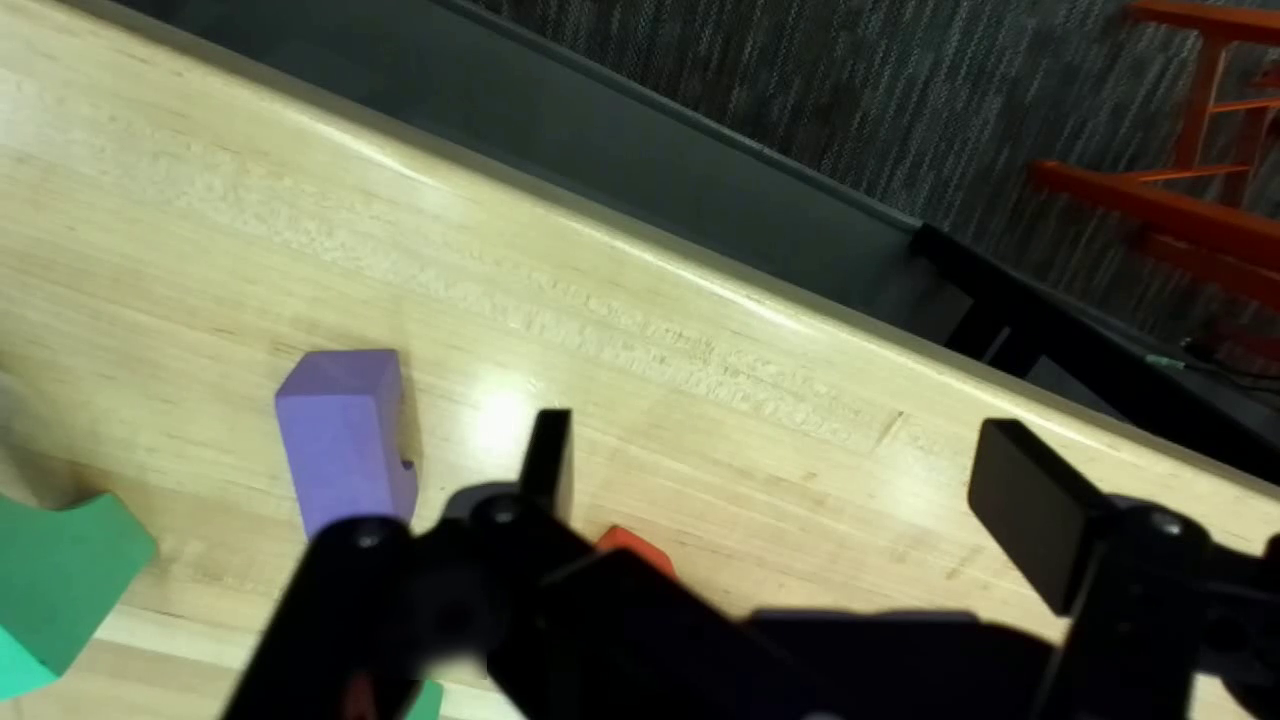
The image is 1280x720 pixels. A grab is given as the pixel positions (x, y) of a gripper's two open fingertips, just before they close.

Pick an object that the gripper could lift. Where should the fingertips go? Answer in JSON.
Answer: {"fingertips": [[287, 350], [442, 495]]}

